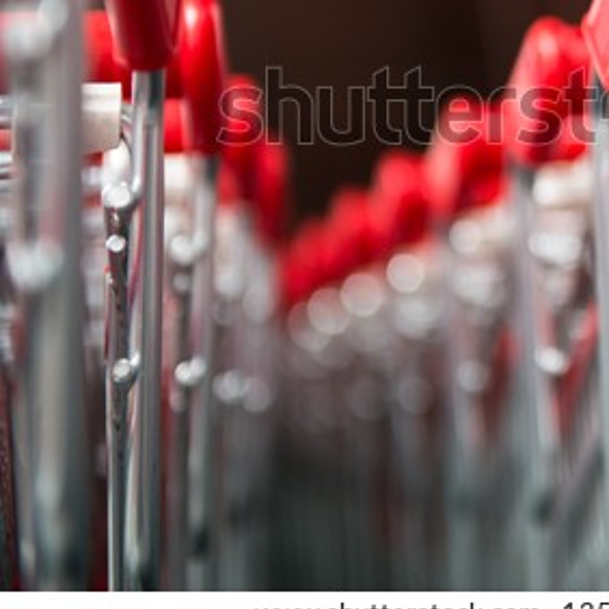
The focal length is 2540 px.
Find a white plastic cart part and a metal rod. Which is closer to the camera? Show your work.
White plastic cart part: pixel (100, 117), depth ~ 144.1 cm
Metal rod: pixel (55, 240), depth ~ 115.7 cm
Compare the depths: 115.7 < 144.1
Closer: metal rod
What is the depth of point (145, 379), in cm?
155.3
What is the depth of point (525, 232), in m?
2.120
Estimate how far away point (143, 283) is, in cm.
151.1
